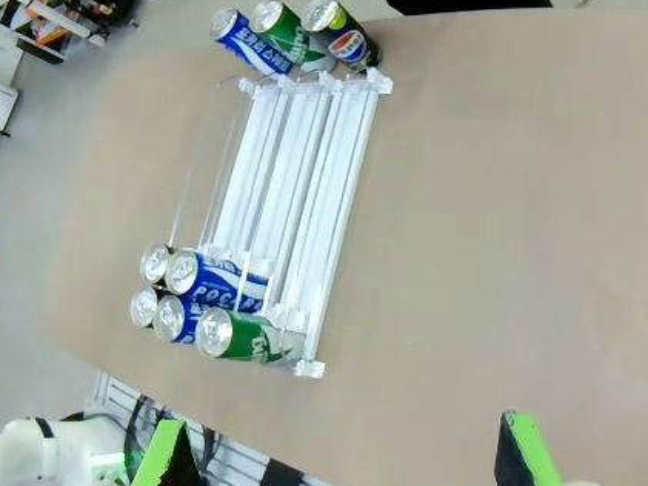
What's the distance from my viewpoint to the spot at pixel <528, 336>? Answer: 0.522 meters.
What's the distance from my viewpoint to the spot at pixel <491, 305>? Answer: 0.551 meters.
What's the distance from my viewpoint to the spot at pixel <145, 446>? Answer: 0.983 meters.
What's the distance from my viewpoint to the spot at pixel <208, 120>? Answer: 0.877 meters.
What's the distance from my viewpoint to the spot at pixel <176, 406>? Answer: 0.773 meters.
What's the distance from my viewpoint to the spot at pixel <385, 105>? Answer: 0.684 meters.
